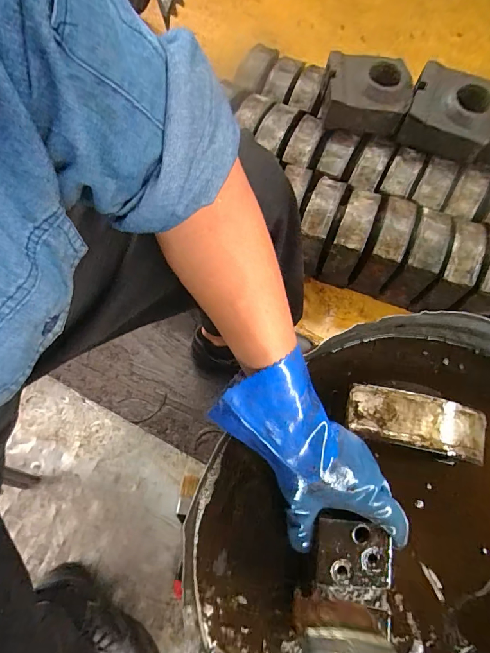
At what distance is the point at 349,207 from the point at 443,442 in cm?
56.0

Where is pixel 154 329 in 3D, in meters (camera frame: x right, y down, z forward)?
(-0.218, 0.009, 0.875)

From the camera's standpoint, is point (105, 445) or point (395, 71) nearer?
point (105, 445)

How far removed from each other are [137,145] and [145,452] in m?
0.656

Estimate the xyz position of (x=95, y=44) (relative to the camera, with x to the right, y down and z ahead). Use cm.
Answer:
(-7.2, -13.5, 18.4)

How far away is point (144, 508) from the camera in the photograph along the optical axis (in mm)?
703

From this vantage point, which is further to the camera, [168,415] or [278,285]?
[168,415]

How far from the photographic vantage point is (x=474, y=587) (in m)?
0.457

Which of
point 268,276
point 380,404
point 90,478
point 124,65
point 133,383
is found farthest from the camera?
point 133,383

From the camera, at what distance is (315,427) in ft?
1.100

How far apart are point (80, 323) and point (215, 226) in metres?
0.237

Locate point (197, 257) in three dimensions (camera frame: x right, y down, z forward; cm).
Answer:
(-3.9, -5.5, 30.1)

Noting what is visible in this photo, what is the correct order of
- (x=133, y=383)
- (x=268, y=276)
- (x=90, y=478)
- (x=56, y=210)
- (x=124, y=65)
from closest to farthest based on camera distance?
(x=124, y=65) → (x=56, y=210) → (x=268, y=276) → (x=90, y=478) → (x=133, y=383)

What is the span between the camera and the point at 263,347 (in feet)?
1.054

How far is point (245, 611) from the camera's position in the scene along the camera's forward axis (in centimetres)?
39.9

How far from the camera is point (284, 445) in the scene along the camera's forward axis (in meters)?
0.334

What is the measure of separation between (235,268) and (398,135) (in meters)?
0.776

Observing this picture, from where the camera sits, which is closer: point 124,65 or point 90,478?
point 124,65

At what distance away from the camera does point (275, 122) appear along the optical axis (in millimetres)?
892

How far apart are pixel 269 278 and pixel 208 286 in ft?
0.171

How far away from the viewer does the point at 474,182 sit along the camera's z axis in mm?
873

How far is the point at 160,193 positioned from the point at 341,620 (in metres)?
0.357

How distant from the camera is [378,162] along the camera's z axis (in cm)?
86.3
